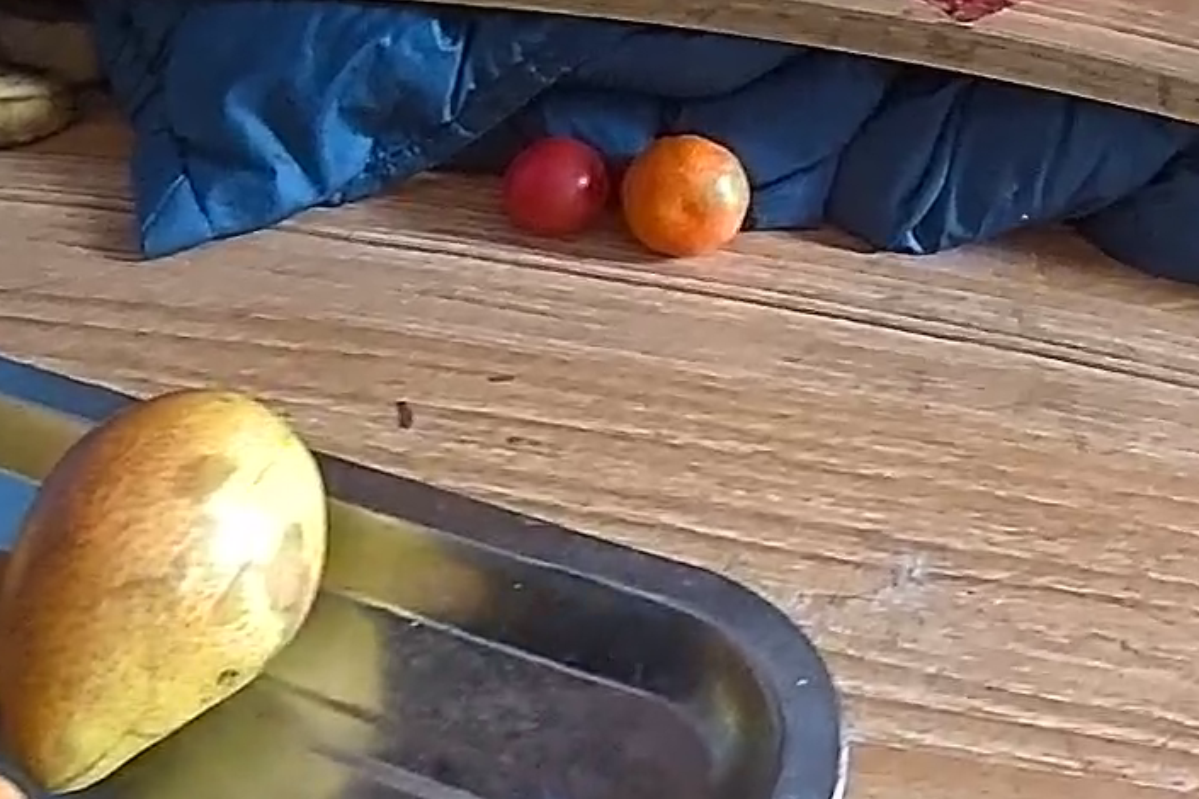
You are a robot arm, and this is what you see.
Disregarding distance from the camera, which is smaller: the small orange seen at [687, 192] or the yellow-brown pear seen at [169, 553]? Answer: The small orange.
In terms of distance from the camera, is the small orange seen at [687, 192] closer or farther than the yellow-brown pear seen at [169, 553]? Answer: Farther.
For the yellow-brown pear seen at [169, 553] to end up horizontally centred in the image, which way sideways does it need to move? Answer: Right.
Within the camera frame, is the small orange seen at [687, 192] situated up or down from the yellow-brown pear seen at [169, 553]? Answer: Up.
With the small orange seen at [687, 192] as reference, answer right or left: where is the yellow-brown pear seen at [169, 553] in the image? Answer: Left.
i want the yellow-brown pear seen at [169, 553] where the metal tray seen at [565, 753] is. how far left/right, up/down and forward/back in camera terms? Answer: 2.4 in right; 1.4 in down; 1.3 in forward.
